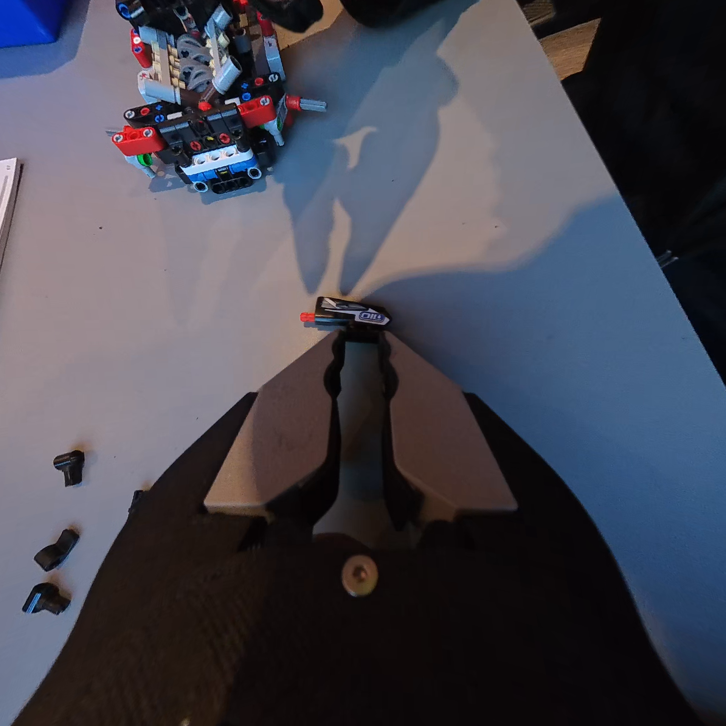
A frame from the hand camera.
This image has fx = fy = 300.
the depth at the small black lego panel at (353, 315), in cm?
14.9 cm.
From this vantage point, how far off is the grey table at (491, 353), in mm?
150 mm from the camera.
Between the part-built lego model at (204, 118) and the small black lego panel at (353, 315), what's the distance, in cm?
Looks like 12.2 cm.
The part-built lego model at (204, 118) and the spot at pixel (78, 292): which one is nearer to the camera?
The part-built lego model at (204, 118) sits closer.
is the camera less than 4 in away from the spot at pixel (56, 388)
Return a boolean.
False
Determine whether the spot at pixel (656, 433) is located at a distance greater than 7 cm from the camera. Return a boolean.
True
